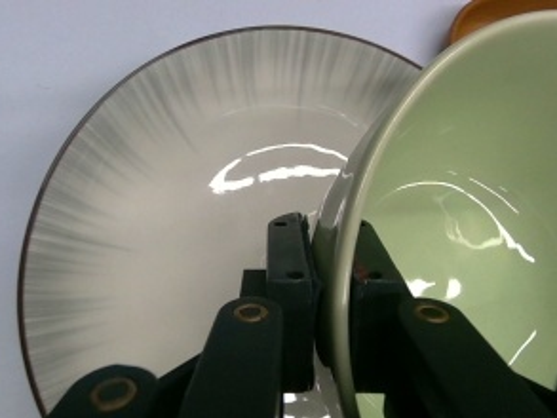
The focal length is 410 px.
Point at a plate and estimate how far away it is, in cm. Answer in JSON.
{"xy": [206, 151], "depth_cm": 16.0}
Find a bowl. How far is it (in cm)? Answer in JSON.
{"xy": [508, 175], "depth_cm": 15.2}
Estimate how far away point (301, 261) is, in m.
0.084
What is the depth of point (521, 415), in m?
0.049
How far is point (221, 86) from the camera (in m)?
0.157
